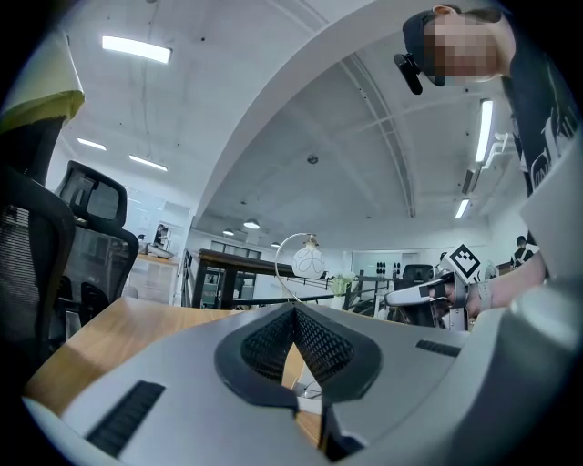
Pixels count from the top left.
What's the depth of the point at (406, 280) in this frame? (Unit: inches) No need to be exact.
46 in
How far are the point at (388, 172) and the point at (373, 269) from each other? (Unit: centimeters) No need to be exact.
457 cm
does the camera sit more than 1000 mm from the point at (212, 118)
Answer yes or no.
yes
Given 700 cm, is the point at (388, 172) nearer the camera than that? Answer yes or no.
yes
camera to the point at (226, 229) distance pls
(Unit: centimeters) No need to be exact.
601 cm
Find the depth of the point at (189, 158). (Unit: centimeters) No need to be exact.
331 cm
